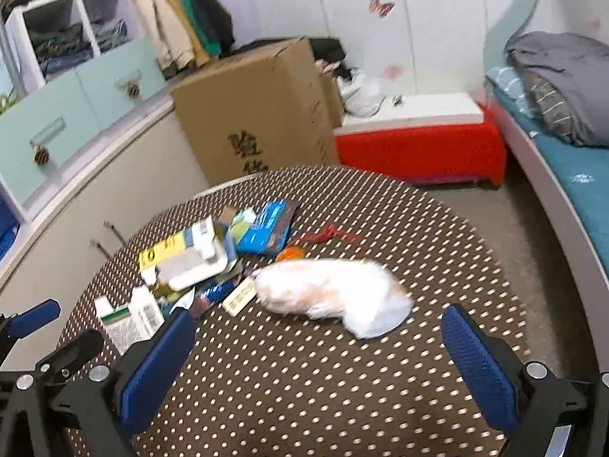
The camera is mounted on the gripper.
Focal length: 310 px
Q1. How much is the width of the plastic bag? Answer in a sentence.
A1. Side to side, the width of the plastic bag is about 52 mm.

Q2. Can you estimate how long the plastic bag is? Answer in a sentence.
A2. The longest side of the plastic bag is approximately 130 mm.

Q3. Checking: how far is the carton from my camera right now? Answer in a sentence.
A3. Relative to the camera, the carton sits at a depth of 257 mm.

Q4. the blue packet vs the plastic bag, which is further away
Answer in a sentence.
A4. Checking the blue packet against the plastic bag, the farther from the camera turns out to be the blue packet.

